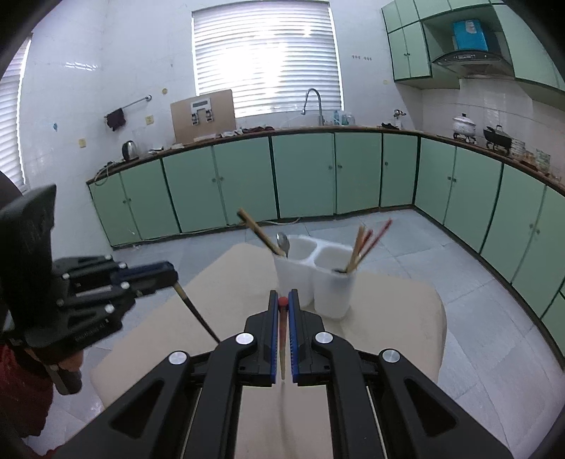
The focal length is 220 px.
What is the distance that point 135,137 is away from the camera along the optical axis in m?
1.576

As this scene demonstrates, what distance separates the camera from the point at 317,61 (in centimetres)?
158.8

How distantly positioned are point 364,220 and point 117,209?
88.33 inches

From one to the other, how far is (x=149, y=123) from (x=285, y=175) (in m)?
1.526

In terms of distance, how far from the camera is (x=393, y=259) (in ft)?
4.225

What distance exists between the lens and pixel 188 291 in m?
0.482

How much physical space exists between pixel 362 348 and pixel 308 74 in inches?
88.88

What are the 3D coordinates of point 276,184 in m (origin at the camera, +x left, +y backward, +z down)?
(0.047, -1.653, -0.432)

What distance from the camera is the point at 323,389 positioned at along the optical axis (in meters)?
0.265

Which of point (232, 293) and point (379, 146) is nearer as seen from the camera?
point (232, 293)

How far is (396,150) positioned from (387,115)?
0.698 metres

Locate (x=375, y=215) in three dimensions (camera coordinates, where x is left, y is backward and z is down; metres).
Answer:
(-0.855, -1.849, -0.224)

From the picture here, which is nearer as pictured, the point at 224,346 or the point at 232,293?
the point at 224,346

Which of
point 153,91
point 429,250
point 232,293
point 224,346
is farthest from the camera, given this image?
point 153,91

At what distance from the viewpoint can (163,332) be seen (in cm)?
37.3

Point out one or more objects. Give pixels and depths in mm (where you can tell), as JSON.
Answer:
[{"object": "beige table", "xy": [399, 317], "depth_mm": 358}, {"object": "spoon", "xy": [283, 243], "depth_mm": 402}, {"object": "red-and-tan chopstick", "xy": [282, 349]}]

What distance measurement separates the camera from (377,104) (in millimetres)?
1849

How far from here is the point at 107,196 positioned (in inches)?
57.94
